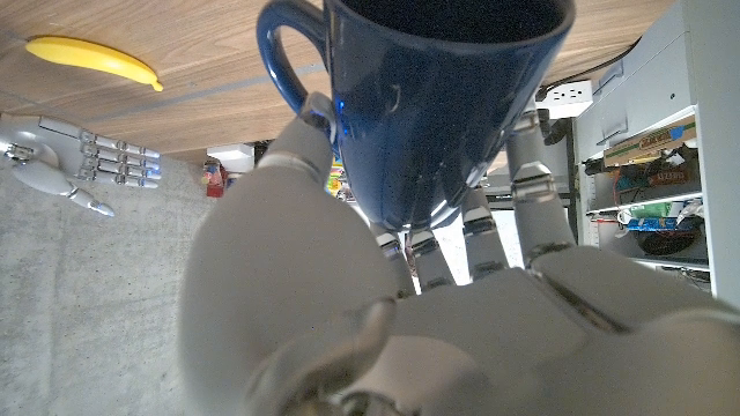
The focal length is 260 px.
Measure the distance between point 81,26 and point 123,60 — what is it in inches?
2.20

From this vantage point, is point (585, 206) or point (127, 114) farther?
point (585, 206)

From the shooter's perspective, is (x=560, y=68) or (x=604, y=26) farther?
(x=560, y=68)

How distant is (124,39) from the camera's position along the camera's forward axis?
42.3 cm

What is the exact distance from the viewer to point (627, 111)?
58.44 inches

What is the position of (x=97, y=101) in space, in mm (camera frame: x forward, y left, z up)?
(601, 642, 258)

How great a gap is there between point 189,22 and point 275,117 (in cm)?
30.0

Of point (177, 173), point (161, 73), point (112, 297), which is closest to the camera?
point (161, 73)

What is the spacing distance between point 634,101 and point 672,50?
24.5 cm

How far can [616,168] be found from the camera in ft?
6.003

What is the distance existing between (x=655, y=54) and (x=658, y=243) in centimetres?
104.0

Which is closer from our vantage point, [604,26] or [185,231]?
[604,26]

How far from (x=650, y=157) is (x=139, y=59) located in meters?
2.271

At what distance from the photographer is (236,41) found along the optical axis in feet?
1.410

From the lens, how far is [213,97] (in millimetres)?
595

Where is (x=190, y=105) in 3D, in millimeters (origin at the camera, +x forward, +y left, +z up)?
(623, 441, 258)

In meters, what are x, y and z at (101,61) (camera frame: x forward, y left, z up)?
(0.431, 0.454, 0.246)

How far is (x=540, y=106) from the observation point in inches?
22.39

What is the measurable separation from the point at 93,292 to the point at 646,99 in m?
2.578

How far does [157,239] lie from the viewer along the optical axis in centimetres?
107.3

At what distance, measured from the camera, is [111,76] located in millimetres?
513

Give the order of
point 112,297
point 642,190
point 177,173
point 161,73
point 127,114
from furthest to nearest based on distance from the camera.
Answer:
point 642,190
point 177,173
point 112,297
point 127,114
point 161,73

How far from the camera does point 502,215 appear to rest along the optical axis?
201.4 centimetres
